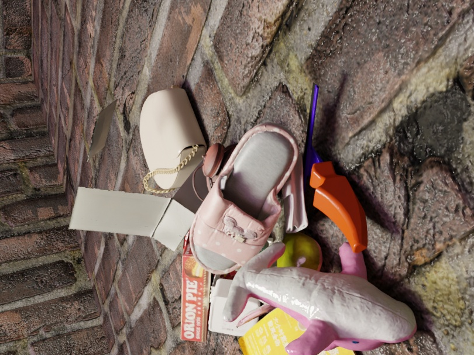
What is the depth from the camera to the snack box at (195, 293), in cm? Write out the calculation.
Opposite edges: (188, 232), (184, 340)
Actual span across the view ≈ 23.0 cm
Apparent span = sqrt((188 - 184)^2 + (340 - 232)^2) = 108 px
Focal length ≈ 540 px
Distance from the camera = focal length * actual span / apparent span = 540 * 23.0 / 108 = 115.0 cm
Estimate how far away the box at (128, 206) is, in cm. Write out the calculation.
Opposite edges: (77, 190), (195, 215)
Actual span across the view ≈ 22.4 cm
Apparent span = sqrt((195 - 77)^2 + (215 - 190)^2) = 121 px
Distance from the camera = focal length * actual span / apparent span = 540 * 22.4 / 121 = 100.0 cm
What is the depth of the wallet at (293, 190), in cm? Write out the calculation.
Opposite edges: (297, 159), (303, 229)
Actual span across the view ≈ 10.7 cm
Apparent span = sqrt((303 - 297)^2 + (229 - 159)^2) = 70 px
Distance from the camera = focal length * actual span / apparent span = 540 * 10.7 / 70 = 82.5 cm
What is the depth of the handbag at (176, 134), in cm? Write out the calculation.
Opposite edges: (168, 88), (176, 188)
Actual span across the view ≈ 22.8 cm
Apparent span = sqrt((176 - 168)^2 + (188 - 88)^2) = 100 px
Distance from the camera = focal length * actual span / apparent span = 540 * 22.8 / 100 = 123.1 cm
